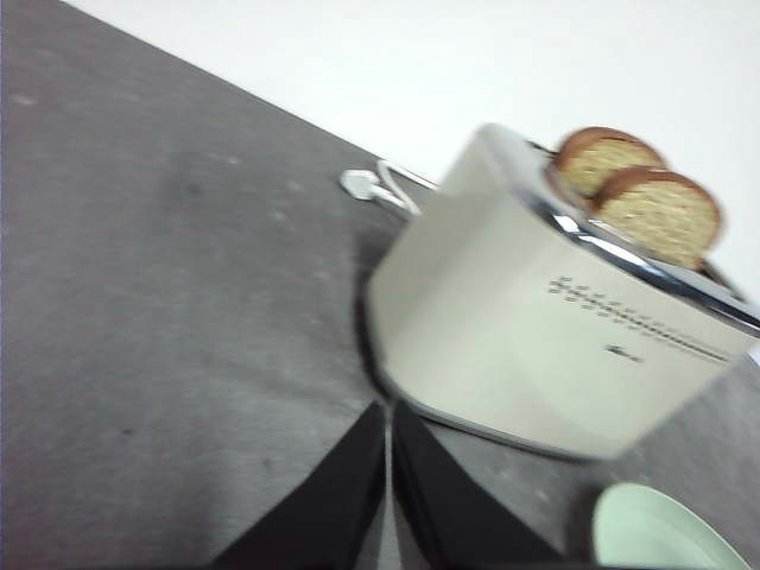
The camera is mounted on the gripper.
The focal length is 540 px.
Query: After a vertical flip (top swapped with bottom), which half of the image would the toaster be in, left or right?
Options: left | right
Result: right
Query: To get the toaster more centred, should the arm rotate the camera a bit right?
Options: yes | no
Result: yes
